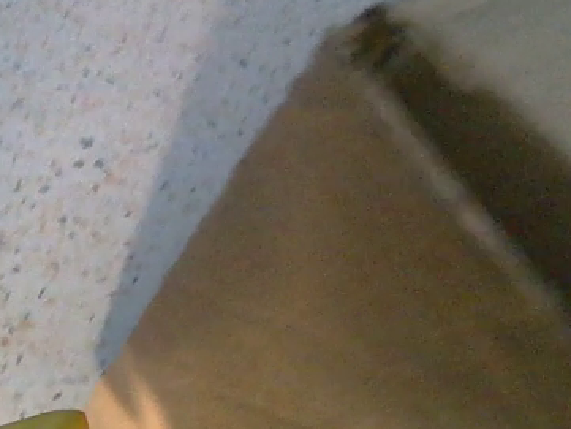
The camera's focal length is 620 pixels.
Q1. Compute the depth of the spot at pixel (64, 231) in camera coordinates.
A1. It's roughly 18.3 cm from the lens.

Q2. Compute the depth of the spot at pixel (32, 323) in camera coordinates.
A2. It's roughly 16.6 cm from the lens.

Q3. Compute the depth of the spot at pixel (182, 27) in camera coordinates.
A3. It's roughly 24.5 cm from the lens.

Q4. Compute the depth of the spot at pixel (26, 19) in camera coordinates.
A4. It's roughly 21.5 cm from the lens.

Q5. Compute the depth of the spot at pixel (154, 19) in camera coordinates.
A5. It's roughly 24.1 cm from the lens.

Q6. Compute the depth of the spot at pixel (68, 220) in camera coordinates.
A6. It's roughly 18.5 cm from the lens.

